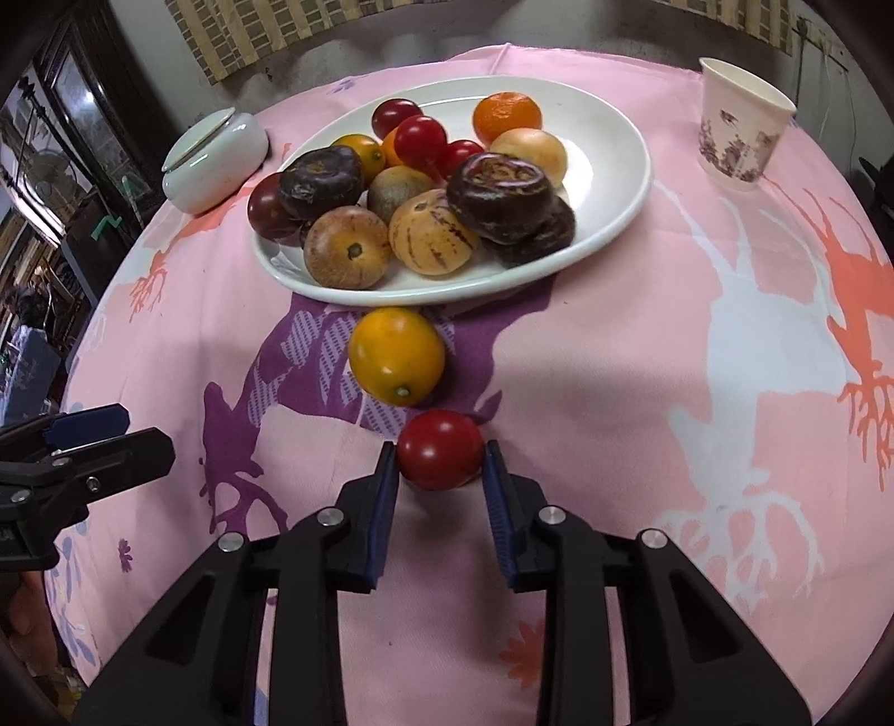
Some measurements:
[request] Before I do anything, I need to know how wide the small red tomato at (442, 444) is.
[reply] 2.9cm
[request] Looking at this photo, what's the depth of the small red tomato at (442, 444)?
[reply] 11.0cm
